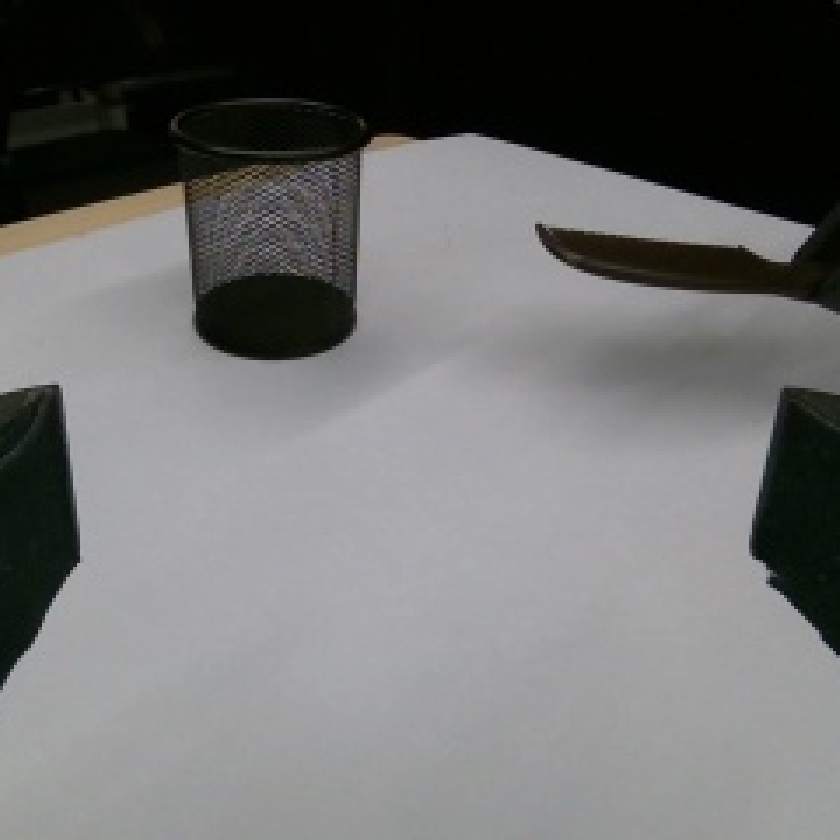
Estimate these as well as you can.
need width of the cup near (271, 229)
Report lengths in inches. 3.1 in
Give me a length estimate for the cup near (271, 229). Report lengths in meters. 0.125 m
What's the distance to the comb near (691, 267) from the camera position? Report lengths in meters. 0.322 m
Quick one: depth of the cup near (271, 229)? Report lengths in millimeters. 327 mm
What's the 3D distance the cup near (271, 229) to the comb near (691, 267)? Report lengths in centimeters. 18.0 cm
